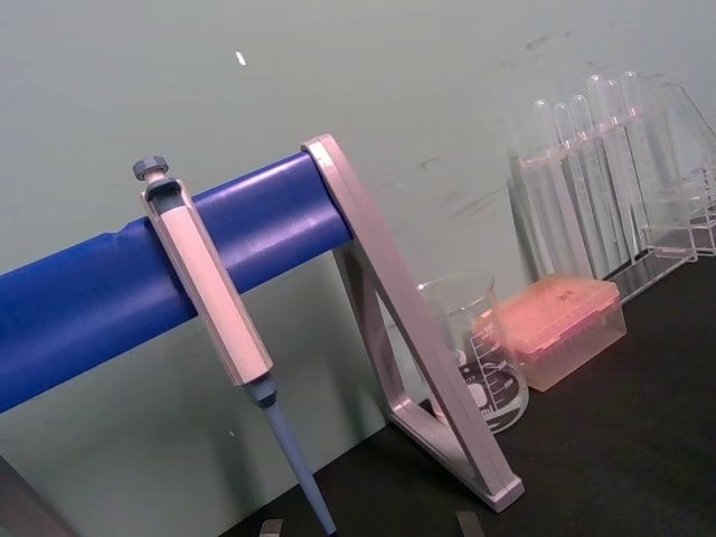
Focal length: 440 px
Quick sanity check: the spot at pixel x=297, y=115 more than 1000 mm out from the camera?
Nope
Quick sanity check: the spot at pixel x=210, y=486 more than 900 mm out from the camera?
Nope
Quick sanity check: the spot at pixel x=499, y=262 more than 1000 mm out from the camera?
Nope
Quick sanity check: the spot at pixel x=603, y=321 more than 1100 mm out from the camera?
Nope
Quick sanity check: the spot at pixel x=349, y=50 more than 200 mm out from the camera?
Yep
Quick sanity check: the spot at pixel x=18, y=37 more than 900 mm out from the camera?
Nope
